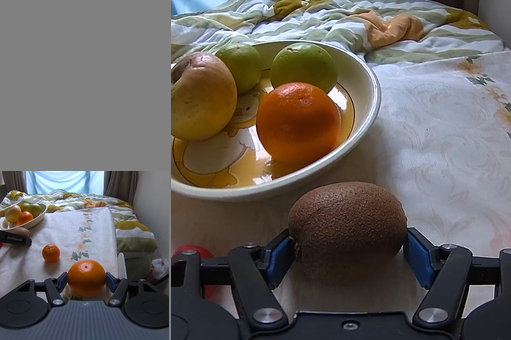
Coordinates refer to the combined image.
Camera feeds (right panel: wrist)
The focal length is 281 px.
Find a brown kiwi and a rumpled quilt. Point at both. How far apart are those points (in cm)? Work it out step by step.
Brown kiwi: pixel (346, 224), depth ≈ 11.5 cm
Rumpled quilt: pixel (312, 17), depth ≈ 80.9 cm
Offset across the image ≈ 53.9 cm
Depth offset = 80.9 − 11.5 = 69.4 cm
Distance = √(offset across the image² + depth offset²) = √(53.9² + 69.4²) = 87.9 cm
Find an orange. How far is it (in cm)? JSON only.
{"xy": [298, 119], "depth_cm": 16.1}
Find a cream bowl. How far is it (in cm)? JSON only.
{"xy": [372, 104], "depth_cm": 18.6}
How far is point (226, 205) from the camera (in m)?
0.17
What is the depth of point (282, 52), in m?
0.20
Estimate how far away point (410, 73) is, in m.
0.29
